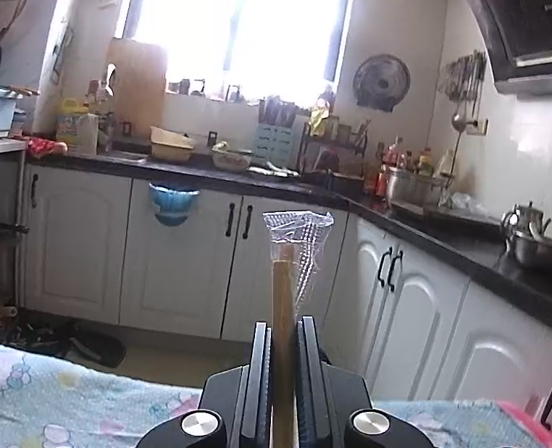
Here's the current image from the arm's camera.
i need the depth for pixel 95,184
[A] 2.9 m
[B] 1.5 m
[B]
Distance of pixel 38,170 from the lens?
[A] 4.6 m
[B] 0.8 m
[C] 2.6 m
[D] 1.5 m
[D]
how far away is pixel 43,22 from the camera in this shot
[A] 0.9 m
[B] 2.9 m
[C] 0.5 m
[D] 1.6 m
[D]
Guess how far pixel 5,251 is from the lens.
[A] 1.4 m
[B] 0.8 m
[A]
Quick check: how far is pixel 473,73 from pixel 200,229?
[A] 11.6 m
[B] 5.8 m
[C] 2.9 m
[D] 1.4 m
[D]
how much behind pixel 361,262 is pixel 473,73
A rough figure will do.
0.3 m.
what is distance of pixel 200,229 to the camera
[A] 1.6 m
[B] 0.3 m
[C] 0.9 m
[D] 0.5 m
[A]
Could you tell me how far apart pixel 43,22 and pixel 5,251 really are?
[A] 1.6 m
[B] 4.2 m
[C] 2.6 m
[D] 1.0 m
[D]
